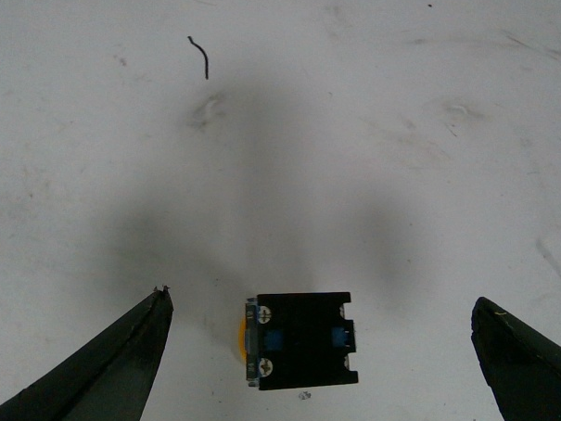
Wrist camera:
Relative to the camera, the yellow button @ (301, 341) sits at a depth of 5 in.
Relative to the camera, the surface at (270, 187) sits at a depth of 8 in.
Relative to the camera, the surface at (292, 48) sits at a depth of 10 in.
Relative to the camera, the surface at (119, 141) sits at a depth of 8 in.
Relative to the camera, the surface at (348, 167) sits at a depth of 9 in.
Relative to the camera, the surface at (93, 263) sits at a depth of 7 in.
